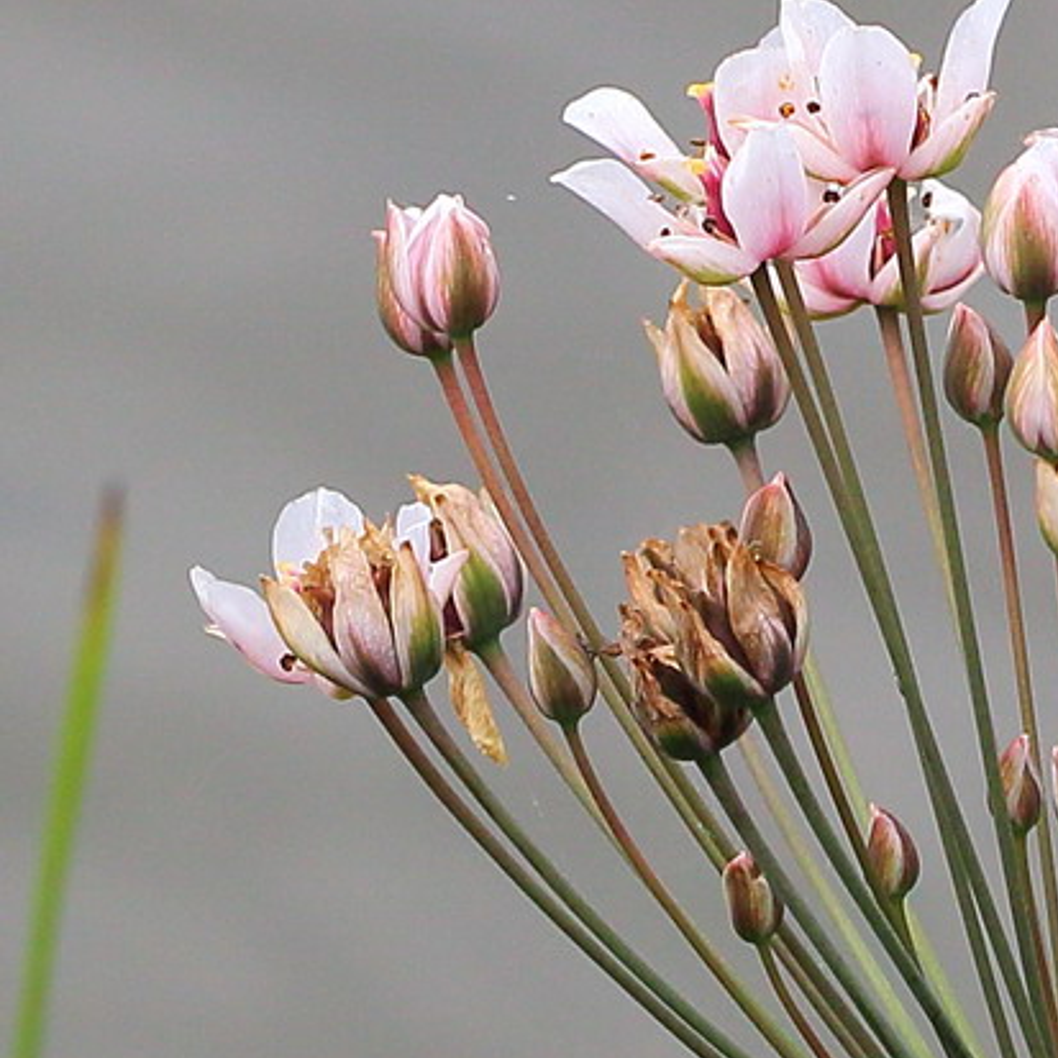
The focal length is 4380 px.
- depth to the pink flower at pixel x=731, y=208 (m): 0.319
- camera-to-cluster of buds at pixel x=708, y=636 distance (m): 0.317
- viewer distance to pixel x=1056, y=239 (m): 0.338
